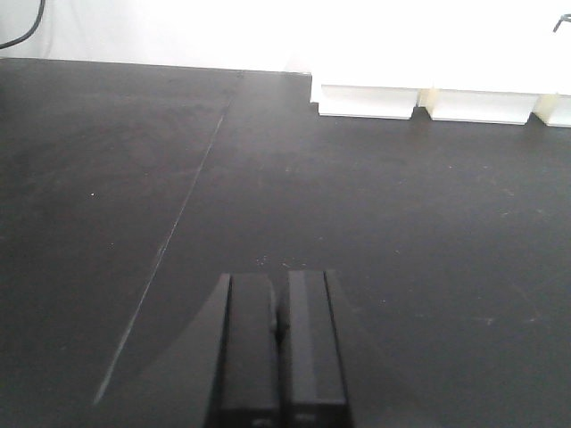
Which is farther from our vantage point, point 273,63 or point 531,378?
point 273,63

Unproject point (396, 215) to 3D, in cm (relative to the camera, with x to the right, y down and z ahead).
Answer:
(11.2, 1.9, 41.3)

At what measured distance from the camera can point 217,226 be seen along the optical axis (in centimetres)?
39.2

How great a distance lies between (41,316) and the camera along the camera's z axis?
0.300 m

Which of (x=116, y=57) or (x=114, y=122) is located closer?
(x=114, y=122)

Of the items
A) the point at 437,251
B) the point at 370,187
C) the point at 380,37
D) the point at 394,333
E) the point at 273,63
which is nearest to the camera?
the point at 394,333

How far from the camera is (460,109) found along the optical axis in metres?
0.602

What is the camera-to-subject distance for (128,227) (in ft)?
1.268

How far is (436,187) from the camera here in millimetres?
458

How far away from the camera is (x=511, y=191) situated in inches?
18.05

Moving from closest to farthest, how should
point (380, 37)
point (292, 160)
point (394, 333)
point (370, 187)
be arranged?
point (394, 333), point (370, 187), point (292, 160), point (380, 37)

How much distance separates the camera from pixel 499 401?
25.6 cm

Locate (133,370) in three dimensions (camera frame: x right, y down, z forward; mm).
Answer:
(-86, 105, 265)

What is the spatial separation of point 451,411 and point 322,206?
0.698ft

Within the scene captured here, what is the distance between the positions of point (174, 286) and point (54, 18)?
2.180 ft

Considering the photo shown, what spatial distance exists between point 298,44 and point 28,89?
439 millimetres

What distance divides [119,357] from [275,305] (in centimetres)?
21.5

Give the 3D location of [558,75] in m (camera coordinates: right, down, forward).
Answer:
(0.360, -0.154, 0.568)

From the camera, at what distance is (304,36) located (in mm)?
767

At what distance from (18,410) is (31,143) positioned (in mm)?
360

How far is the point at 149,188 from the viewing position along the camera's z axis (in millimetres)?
443

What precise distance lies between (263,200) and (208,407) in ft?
1.197
